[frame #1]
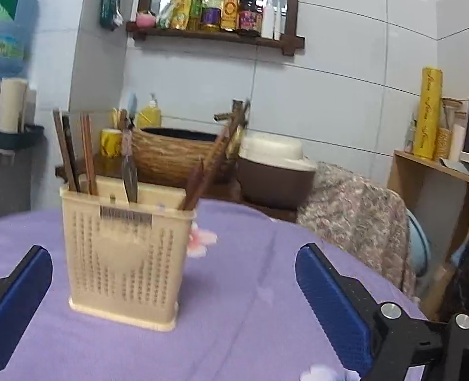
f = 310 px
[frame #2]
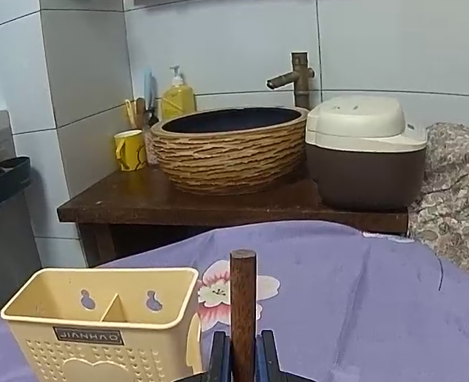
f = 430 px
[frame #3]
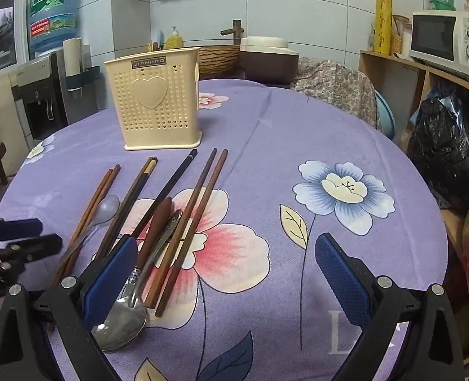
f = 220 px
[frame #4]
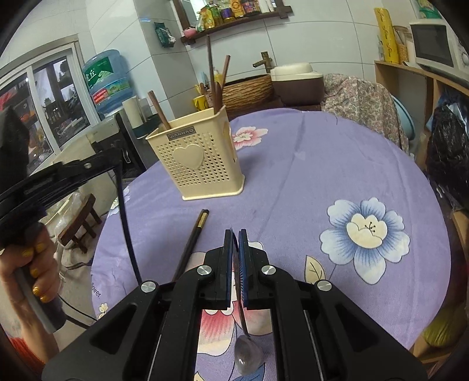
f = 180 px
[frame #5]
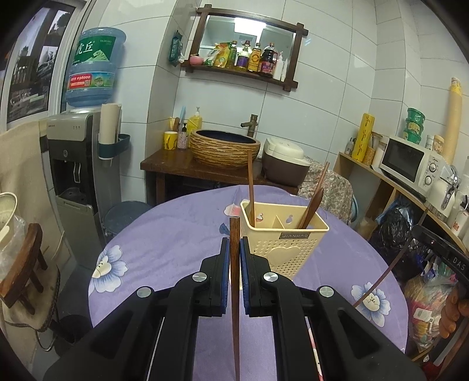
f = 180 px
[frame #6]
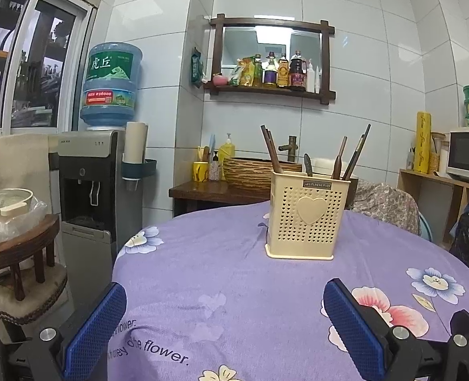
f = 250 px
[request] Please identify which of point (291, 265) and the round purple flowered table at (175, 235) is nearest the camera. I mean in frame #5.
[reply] Point (291, 265).
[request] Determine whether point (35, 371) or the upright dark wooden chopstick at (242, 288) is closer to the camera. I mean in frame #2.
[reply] The upright dark wooden chopstick at (242, 288).
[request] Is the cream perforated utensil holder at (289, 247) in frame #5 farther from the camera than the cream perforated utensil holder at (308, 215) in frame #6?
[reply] No.
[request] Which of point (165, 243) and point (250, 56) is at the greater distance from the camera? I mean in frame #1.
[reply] Point (250, 56).
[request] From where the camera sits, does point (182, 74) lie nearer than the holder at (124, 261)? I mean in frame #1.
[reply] No.
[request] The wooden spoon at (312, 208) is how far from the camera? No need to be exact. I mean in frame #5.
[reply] About 0.3 m.
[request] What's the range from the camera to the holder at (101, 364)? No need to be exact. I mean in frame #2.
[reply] About 0.3 m.
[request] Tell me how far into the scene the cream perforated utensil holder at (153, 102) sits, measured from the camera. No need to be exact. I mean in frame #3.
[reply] About 0.3 m.
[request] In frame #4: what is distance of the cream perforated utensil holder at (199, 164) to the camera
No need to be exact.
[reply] About 0.3 m.
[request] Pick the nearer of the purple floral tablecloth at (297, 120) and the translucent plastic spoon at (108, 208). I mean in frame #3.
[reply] The translucent plastic spoon.
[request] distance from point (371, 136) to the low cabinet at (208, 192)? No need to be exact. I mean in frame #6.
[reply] About 1.1 m.
